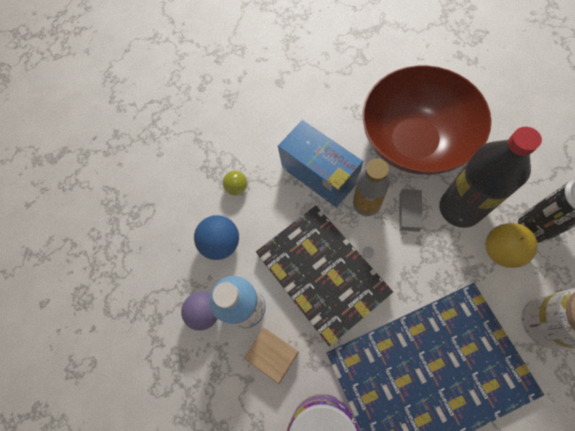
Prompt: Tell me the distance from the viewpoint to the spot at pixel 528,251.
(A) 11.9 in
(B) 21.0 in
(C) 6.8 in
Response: B

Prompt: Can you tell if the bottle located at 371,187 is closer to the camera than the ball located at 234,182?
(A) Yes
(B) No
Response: A

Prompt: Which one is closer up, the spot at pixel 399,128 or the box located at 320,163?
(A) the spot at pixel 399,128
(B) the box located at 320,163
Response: B

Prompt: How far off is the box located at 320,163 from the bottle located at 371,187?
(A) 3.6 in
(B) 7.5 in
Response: A

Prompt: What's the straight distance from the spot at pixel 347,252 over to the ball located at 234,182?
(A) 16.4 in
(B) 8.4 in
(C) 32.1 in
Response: B

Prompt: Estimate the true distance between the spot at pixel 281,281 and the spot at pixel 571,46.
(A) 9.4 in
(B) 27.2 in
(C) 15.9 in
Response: B

